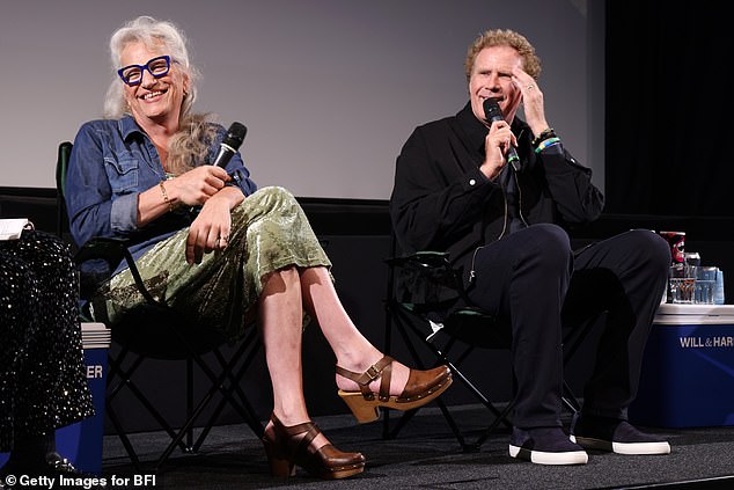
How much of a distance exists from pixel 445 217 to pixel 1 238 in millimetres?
1237

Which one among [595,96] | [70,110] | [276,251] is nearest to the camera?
[276,251]

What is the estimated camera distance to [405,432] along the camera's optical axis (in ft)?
11.7

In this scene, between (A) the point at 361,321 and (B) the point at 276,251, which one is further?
(A) the point at 361,321

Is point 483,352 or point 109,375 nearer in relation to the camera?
point 109,375

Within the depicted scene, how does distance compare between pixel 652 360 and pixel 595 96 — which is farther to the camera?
pixel 595 96

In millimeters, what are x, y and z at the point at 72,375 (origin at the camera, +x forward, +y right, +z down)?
(2223, -580, 258)

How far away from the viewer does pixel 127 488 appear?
8.08ft

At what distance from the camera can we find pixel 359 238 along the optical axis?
4.06 m

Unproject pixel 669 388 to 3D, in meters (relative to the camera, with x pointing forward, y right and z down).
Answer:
(3.44, 0.92, 0.44)

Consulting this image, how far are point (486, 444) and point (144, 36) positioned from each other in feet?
4.86

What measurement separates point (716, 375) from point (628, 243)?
745 millimetres

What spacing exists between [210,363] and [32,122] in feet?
3.20

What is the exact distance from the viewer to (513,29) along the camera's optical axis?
474cm

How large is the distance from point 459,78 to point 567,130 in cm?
60

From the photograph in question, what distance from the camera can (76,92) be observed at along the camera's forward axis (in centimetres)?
378

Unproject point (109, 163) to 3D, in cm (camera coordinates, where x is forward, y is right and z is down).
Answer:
(281, -64, -20)

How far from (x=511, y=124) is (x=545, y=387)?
937 millimetres

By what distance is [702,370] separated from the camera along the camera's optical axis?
11.4 feet

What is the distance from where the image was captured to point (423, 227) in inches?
120

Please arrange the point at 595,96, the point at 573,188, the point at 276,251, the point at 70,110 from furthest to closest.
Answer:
the point at 595,96
the point at 70,110
the point at 573,188
the point at 276,251

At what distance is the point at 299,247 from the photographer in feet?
8.44

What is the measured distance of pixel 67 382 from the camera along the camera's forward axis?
87.1 inches
